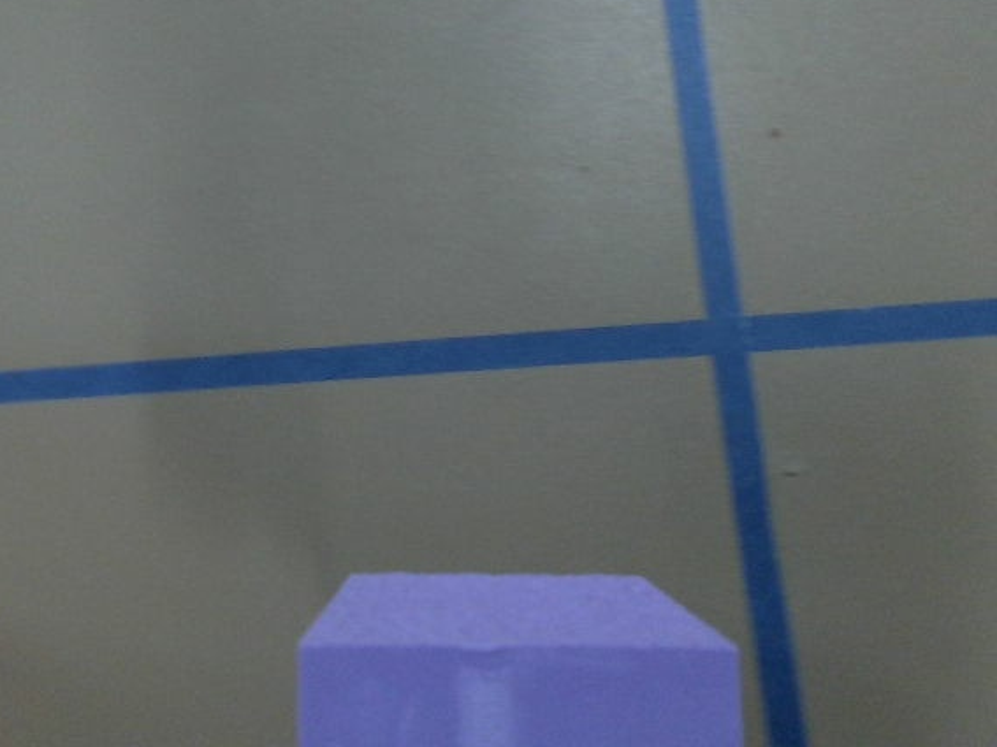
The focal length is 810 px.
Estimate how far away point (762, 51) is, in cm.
24.0
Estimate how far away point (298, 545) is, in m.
0.238
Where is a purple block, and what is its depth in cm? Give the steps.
Position in the image: (417, 659)
Endpoints: (299, 660), (737, 660)
Size in the image = 737 - 299 = 438 px
Real size ~ 5.6 cm
Distance from the camera = focal length * real size / size in the image = 810 * 5.6 / 438 = 10.4 cm
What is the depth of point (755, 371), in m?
0.227
